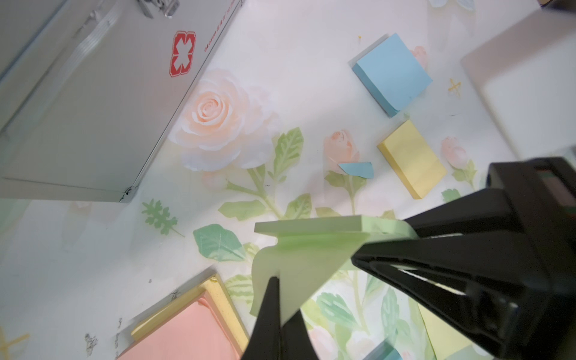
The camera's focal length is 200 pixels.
**Determine the additional camera distance of the spot at (198,55) over the spot at (210,313). Give it in mm.**
26 mm

**Judge whether the spot at (350,309) lies more than 90 mm away from the camera. Write 1 for yes and 0 for no.**
1

**Depth to the spot at (504,343), please. Give it in mm.**
94 mm

**What is the depth value of the spot at (217,140) in mm?**
214 mm

